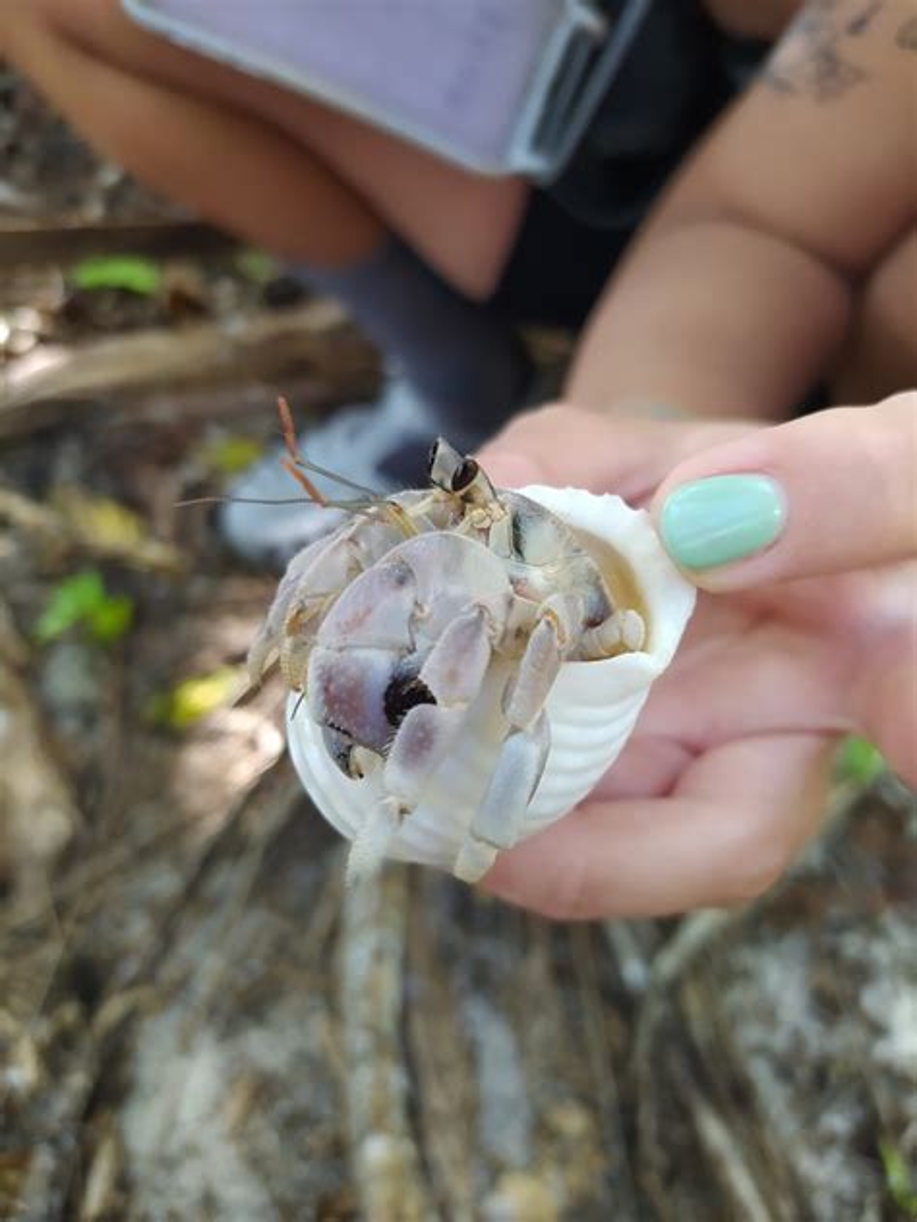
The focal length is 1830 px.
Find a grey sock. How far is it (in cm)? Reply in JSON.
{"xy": [434, 339], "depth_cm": 82.7}
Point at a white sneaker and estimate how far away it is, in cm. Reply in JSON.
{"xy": [339, 451], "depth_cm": 85.6}
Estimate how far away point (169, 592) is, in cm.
78.4
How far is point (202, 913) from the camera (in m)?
0.655
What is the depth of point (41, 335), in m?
0.882
